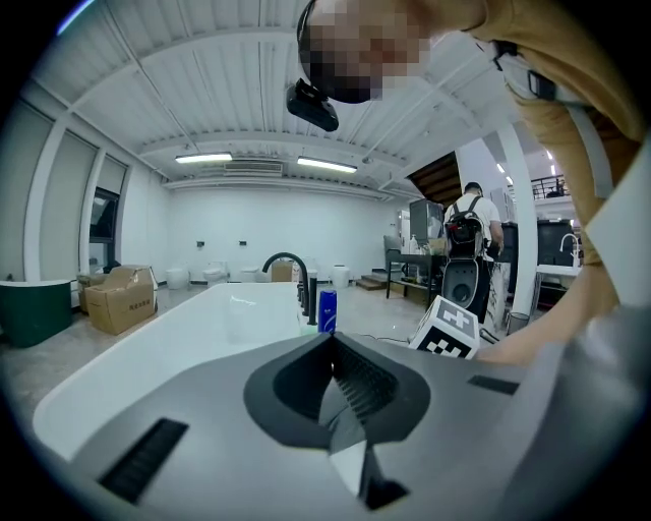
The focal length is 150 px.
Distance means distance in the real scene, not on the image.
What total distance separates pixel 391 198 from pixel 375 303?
131.59 inches

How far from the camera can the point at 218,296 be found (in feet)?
3.66

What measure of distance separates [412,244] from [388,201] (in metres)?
2.91

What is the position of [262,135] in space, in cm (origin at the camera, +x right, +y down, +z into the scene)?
(-110.6, -208.5, 204.1)

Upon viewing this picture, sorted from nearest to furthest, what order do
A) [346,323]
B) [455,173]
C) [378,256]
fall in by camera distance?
[346,323], [455,173], [378,256]

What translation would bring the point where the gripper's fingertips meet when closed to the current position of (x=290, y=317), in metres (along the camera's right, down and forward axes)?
(-0.364, 0.484, 1.233)

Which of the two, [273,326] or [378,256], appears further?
[378,256]

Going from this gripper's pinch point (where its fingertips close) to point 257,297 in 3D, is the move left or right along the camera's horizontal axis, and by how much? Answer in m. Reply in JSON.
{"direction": "left", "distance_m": 0.656}

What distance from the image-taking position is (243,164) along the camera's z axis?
2.70m

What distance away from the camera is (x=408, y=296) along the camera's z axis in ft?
9.41

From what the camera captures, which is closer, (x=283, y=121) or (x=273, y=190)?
(x=283, y=121)

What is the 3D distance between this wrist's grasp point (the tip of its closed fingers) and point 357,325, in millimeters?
1897

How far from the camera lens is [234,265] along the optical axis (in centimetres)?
350.7

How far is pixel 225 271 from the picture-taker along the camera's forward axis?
3.18 metres

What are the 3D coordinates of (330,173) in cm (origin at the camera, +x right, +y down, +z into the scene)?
(2.9, -223.0, 364.5)

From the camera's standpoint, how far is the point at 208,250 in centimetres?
328.9

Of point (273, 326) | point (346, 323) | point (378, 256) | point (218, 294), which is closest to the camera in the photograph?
point (218, 294)

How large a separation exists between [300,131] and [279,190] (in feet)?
5.84

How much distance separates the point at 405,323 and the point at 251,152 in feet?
13.38

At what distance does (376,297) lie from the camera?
295.0 cm

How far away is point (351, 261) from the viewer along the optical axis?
4353 mm

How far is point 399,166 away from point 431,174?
83.6 centimetres

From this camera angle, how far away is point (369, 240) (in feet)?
14.72

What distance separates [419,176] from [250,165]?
3.80m

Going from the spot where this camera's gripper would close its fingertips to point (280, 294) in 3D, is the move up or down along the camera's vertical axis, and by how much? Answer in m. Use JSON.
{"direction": "down", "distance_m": 0.268}

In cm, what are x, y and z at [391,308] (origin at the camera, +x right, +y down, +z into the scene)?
(100.9, 79.7, 233.0)

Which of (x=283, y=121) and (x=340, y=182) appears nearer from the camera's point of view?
(x=283, y=121)
